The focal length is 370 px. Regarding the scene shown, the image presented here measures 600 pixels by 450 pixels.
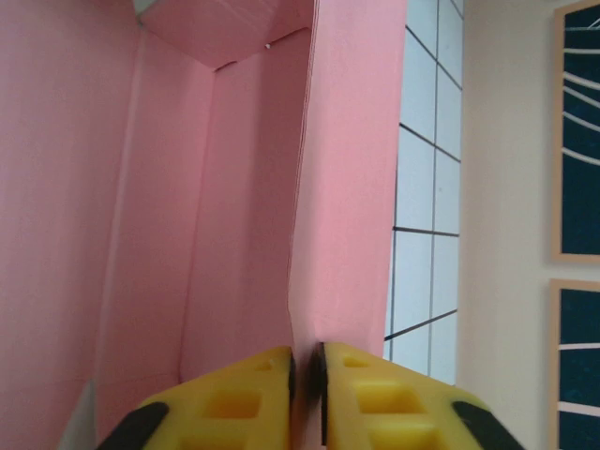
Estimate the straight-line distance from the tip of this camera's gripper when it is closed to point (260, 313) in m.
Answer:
0.06

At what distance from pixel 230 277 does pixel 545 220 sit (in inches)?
18.25

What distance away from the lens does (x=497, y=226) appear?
0.50 metres

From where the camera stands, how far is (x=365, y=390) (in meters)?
0.07

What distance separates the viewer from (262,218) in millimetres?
154

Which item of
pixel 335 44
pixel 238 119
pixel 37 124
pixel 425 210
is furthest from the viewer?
pixel 425 210

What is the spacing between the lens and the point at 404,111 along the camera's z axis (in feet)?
1.18

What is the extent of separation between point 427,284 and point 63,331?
0.36m

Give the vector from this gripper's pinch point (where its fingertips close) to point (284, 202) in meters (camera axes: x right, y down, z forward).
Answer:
(-0.008, -0.045, 0.057)

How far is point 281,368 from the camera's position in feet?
0.25

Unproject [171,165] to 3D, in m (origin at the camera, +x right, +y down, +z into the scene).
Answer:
(-0.057, -0.028, 0.164)

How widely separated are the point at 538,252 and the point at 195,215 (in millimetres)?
465

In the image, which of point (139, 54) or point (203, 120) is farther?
point (203, 120)

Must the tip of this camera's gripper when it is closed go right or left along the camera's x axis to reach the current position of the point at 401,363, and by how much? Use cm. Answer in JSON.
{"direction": "right", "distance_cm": 9.7}

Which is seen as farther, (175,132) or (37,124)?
(175,132)

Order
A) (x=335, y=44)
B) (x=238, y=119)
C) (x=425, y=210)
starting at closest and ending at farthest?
1. (x=335, y=44)
2. (x=238, y=119)
3. (x=425, y=210)

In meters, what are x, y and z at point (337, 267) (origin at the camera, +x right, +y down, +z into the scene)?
(0.009, 0.009, 0.090)

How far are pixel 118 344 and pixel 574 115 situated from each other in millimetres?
550

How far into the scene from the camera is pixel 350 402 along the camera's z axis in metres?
0.06

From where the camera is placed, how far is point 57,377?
129mm

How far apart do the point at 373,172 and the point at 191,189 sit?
0.328 ft

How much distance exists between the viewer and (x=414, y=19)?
0.38 metres

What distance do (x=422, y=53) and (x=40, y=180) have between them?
38.7cm

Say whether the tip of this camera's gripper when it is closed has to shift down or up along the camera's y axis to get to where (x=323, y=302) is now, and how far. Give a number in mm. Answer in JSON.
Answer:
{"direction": "up", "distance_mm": 17}

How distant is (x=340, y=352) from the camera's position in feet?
0.27

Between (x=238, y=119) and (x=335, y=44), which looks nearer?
(x=335, y=44)

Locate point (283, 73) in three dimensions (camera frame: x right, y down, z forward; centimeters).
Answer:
(-0.7, -6.7, 16.0)
